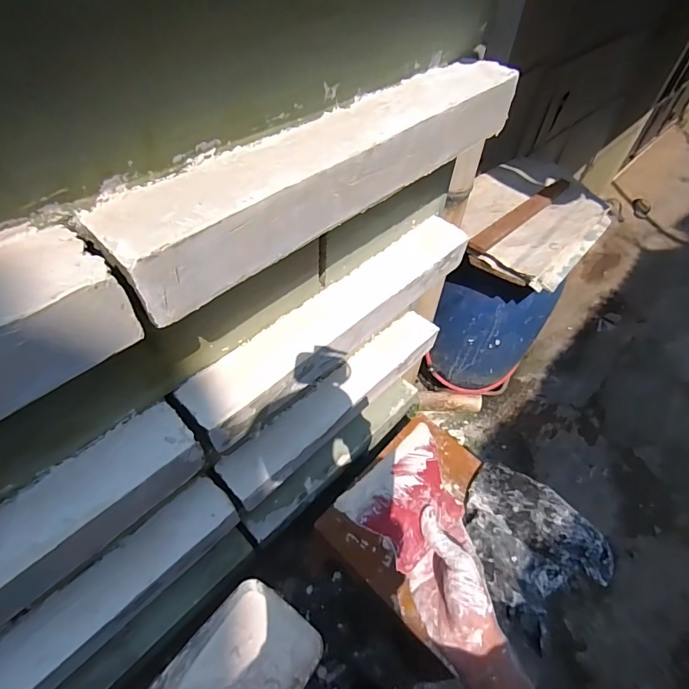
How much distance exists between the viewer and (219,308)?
0.545 metres

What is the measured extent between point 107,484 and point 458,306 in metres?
1.169

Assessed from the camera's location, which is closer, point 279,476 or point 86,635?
point 86,635

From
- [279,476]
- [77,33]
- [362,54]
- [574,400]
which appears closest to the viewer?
[77,33]

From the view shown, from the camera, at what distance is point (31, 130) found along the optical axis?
30.3cm

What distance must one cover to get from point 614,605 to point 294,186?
170.3cm

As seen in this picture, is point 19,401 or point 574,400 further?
point 574,400

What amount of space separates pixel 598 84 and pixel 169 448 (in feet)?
7.690

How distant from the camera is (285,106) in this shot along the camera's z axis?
17.36 inches

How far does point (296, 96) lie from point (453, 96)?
211 mm

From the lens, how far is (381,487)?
421 millimetres

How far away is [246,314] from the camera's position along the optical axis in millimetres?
596

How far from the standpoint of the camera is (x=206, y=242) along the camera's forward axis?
360 mm

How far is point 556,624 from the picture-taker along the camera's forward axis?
132.9 cm

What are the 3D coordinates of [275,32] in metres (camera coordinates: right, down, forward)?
(-0.065, -0.295, 0.394)

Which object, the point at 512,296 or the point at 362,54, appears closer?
the point at 362,54

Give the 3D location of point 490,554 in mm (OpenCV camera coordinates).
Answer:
(342, 492, 977)

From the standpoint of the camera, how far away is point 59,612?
0.635 m

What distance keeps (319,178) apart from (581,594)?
1.615 m

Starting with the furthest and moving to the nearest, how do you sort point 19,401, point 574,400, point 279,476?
1. point 574,400
2. point 279,476
3. point 19,401

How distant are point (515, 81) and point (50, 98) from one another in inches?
22.58

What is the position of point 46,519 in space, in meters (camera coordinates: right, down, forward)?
(-0.335, 0.197, 0.468)

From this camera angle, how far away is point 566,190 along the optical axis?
1.376 m
